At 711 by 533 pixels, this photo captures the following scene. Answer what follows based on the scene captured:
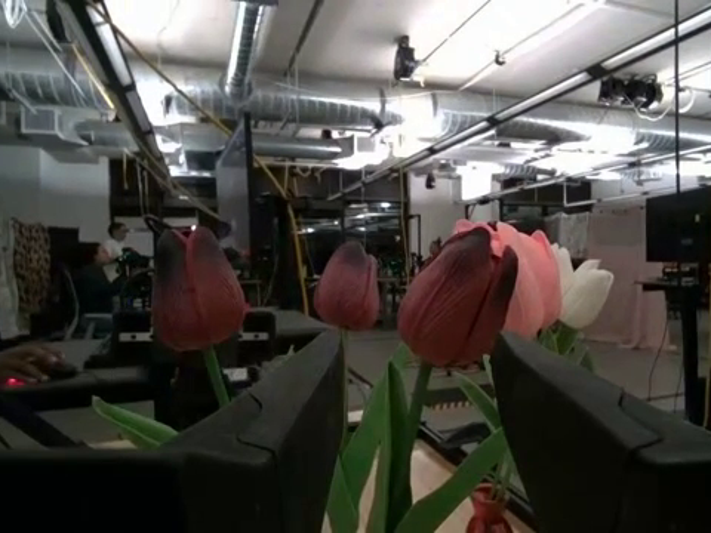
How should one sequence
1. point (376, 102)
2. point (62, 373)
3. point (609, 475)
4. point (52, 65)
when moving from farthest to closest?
1. point (376, 102)
2. point (52, 65)
3. point (62, 373)
4. point (609, 475)

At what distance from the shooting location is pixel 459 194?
5625 mm

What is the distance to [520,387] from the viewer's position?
8.9 cm

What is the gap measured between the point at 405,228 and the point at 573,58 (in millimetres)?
2443

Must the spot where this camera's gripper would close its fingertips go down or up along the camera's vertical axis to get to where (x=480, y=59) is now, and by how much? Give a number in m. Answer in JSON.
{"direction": "up", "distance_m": 1.887}

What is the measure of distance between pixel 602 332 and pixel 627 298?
44.3 cm

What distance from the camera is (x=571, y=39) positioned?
3963 mm

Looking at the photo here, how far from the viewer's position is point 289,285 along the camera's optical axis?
5.096 feet

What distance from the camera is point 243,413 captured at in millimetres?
68

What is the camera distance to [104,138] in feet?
15.673

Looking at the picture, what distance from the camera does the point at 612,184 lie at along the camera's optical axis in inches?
217.13

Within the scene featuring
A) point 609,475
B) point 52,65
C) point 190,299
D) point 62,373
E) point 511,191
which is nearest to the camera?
point 609,475

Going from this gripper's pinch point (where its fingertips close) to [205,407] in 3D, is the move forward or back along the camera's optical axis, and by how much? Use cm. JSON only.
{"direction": "forward", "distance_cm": 62.6}

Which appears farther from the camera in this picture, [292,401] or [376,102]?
[376,102]

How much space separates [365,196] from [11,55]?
11.476 ft

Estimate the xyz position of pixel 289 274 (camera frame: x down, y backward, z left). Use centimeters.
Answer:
(2.6, -154.9, 20.7)

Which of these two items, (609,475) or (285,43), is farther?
(285,43)

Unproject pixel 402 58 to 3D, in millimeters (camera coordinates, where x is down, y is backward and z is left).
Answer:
(-1781, -4116, -403)

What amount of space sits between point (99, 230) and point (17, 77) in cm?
165.4

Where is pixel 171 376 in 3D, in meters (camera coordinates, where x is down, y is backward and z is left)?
(0.164, -0.729, 0.274)

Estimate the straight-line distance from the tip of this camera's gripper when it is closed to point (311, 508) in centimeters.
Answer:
4.3

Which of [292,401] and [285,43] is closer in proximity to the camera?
[292,401]

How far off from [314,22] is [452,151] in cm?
238.5

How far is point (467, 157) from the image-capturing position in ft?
18.500

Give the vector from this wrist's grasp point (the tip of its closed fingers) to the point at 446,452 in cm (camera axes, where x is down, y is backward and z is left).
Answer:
(26.7, -62.5, -12.5)

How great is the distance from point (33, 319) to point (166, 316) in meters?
5.636

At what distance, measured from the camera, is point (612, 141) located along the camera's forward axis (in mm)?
5396
